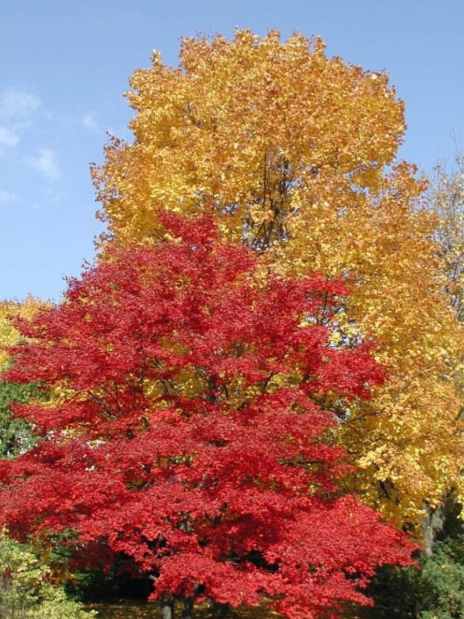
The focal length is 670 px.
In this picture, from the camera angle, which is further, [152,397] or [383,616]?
[383,616]

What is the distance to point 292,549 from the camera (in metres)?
9.98

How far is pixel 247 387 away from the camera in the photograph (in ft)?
41.9

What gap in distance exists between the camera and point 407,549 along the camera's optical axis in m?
12.1

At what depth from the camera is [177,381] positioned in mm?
13252

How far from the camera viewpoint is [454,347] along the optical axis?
47.9 ft

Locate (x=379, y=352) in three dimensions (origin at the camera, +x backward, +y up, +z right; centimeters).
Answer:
(-1365, -88, 301)

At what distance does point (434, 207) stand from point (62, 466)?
1416cm

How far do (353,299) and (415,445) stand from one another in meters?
3.13

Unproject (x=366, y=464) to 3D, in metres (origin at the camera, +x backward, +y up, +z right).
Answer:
(-12.36, -2.87, 2.49)

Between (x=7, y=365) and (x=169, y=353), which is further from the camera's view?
(x=7, y=365)

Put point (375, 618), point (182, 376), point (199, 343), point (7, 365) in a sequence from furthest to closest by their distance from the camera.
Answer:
1. point (7, 365)
2. point (375, 618)
3. point (182, 376)
4. point (199, 343)

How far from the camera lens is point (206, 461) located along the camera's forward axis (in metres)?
10.1

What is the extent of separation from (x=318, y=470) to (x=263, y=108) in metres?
8.15

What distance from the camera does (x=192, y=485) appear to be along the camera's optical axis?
1166 centimetres

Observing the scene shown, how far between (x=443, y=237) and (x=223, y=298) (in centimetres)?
1097

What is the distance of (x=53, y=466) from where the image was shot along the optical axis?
11391 mm

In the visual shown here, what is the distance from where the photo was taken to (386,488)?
1426cm

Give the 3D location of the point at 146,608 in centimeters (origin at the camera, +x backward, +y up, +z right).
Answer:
(-1704, -764, -218)

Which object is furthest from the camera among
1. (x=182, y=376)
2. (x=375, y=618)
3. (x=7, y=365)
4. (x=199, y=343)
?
(x=7, y=365)

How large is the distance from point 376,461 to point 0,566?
22.1 ft

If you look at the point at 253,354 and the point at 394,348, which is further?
the point at 394,348

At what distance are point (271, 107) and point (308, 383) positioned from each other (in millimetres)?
6650
